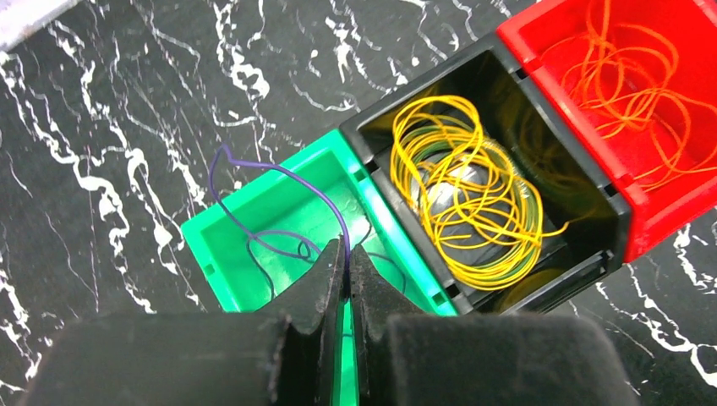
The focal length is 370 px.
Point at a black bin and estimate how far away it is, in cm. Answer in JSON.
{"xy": [478, 75], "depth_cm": 25.4}
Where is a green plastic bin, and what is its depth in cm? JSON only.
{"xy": [272, 205], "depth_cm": 26.5}
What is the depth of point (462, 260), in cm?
28.9
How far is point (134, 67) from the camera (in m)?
0.34
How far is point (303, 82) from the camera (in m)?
0.33
